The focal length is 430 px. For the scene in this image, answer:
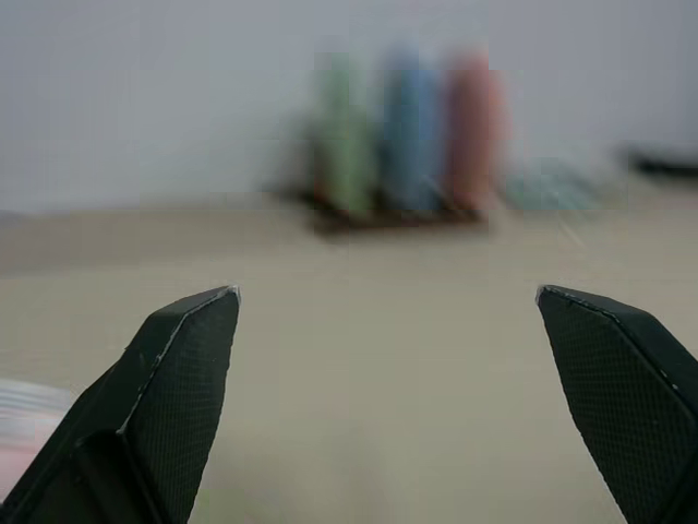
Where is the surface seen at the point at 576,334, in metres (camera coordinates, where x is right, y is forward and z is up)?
(0.046, 0.086, -0.014)

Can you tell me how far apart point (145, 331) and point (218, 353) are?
0.066 feet

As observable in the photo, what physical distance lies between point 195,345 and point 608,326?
0.07 metres

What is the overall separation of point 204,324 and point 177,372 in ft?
0.05

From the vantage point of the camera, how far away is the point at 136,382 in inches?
2.41

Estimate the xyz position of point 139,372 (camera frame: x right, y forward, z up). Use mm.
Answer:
(-31, 63, -16)

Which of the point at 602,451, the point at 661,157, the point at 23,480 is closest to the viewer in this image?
the point at 23,480

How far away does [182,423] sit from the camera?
7.0 centimetres

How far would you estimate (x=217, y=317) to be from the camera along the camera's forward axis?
0.09m

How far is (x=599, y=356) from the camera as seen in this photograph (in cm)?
7.8

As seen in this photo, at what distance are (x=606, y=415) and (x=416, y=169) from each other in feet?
1.49

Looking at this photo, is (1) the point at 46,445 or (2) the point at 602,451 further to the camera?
(2) the point at 602,451

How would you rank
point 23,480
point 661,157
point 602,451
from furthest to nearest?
point 661,157
point 602,451
point 23,480

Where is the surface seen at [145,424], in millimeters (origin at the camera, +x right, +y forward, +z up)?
(-28, 60, -23)

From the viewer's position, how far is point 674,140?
0.87 metres

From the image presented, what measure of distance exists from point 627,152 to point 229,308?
0.98 metres

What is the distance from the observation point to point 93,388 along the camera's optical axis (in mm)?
62

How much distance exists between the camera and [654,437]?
6.4cm

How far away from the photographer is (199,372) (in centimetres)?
7.7

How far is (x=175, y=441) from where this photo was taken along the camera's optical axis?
0.07 m

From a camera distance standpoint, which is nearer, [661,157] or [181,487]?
[181,487]
